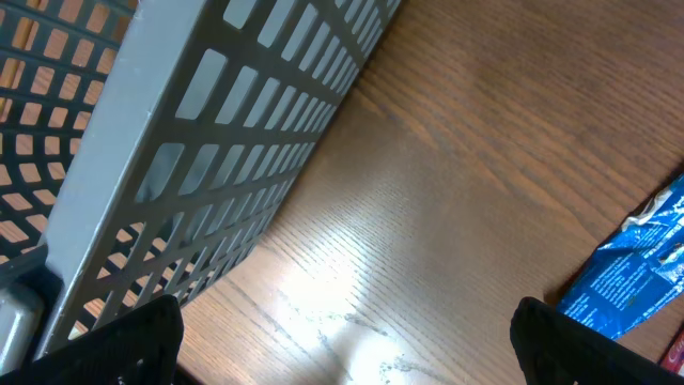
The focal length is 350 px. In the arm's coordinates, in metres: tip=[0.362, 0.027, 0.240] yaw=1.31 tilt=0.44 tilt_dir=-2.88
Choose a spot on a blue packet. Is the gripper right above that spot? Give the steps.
Blue packet: at (631, 281)
Spot straight below the gripper: (403, 210)
Gap right in the picture ≈ 0.184 m
Gap up in the picture ≈ -0.047 m
Picture right, in the arm's axes = (cos(yaw), sin(yaw)) = (cos(1.31), sin(1.31)) = (0.258, 0.966)
Picture up, in the arm's axes = (-sin(yaw), cos(yaw)) = (-0.966, 0.258)
Move = gap right * picture right + gap up * picture up = 0.184 * (0.258, 0.966) + (-0.047) * (-0.966, 0.258) = (0.093, 0.166) m
Goal = tip + move = (0.362, 0.027) + (0.093, 0.166) = (0.455, 0.193) m
Distance to move = sqrt(0.093^2 + 0.166^2) = 0.190 m
Lined up (within 0.02 m)? 0.190 >= 0.02, so no
